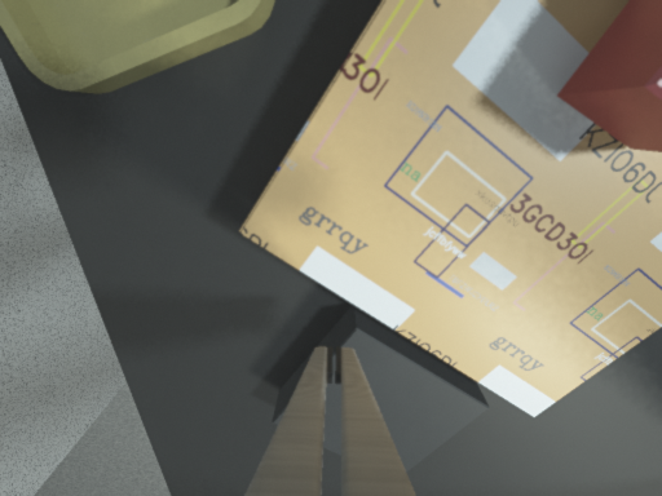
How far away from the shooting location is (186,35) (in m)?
0.112

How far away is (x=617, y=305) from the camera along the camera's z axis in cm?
13.0

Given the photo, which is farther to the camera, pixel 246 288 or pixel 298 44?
pixel 246 288

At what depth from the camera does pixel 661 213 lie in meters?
0.114

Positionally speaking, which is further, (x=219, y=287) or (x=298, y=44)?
(x=219, y=287)

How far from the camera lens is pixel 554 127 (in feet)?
0.341

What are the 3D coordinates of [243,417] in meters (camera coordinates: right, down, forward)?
(-0.060, 0.117, 0.211)

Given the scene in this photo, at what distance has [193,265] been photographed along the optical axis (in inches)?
6.57

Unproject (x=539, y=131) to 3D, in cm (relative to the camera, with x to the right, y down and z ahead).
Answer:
(7.1, -4.0, 10.5)

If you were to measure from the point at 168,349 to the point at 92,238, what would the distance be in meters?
0.078

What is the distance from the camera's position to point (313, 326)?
0.180 metres

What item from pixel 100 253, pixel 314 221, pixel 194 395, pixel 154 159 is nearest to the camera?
pixel 314 221

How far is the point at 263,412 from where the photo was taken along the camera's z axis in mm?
209

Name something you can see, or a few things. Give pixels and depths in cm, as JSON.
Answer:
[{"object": "box", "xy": [398, 385], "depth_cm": 16.4}, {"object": "book", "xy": [476, 195], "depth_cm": 11.4}]

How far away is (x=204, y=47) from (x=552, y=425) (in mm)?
292

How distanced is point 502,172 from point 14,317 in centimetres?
53.8

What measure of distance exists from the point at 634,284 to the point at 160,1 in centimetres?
22.0

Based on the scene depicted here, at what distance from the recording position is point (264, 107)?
0.444 ft
